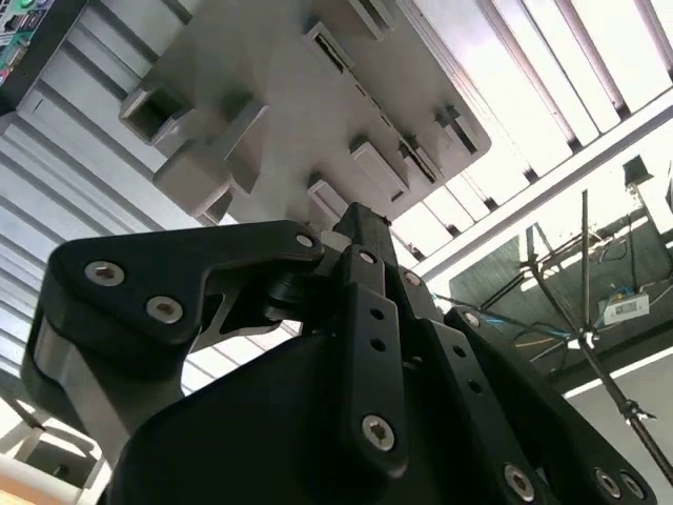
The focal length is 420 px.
(1) Measure how far pixel <165, 218> and the tray near <273, 95> are from each other.
Solution: The distance is about 15.2 cm.
(2) Measure how far pixel <308, 78> and pixel <544, 53> are from each other.
Solution: The distance is about 17.4 cm.
(3) Measure how far pixel <329, 278> and pixel <426, 362> are from each other.
Solution: The distance is about 3.5 cm.
(4) Measure how far pixel <406, 308> and pixel <537, 403> are from each other.
Solution: The distance is about 3.9 cm.
